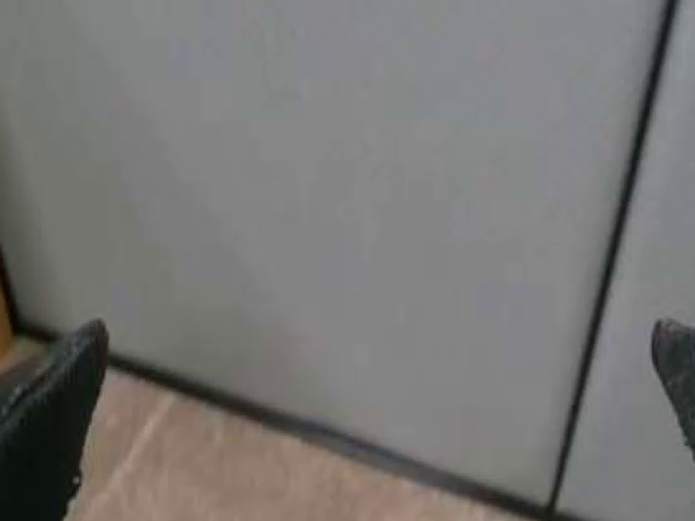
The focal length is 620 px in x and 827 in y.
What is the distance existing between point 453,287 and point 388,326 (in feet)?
0.20

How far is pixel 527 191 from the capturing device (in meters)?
0.40

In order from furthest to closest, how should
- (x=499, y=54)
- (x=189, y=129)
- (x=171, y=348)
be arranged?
1. (x=171, y=348)
2. (x=189, y=129)
3. (x=499, y=54)

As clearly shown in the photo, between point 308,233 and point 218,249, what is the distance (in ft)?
0.28

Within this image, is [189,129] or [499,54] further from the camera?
[189,129]

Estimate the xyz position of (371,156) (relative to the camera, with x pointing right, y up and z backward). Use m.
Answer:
(0.015, 0.052, -0.425)

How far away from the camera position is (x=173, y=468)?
0.54 metres

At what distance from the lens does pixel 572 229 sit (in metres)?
0.40

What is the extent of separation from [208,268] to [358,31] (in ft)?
0.66

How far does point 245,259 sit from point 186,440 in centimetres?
16.0

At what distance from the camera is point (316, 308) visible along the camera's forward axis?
494 millimetres

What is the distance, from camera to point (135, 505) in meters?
0.51

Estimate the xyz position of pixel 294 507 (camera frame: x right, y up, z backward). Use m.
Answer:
(-0.046, -0.160, -0.522)

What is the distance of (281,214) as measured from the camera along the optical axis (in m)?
0.47

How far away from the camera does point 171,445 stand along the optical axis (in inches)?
22.07

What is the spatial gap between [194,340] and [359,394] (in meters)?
0.16

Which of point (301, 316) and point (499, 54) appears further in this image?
point (301, 316)

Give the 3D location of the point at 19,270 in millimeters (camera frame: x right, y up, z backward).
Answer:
(-328, -7, -607)

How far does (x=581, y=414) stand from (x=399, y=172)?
19.4 centimetres

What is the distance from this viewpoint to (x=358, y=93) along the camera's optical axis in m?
0.41

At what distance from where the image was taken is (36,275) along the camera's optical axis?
0.60 metres

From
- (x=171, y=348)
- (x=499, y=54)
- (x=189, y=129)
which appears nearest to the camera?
(x=499, y=54)

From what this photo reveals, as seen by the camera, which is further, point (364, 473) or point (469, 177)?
point (364, 473)
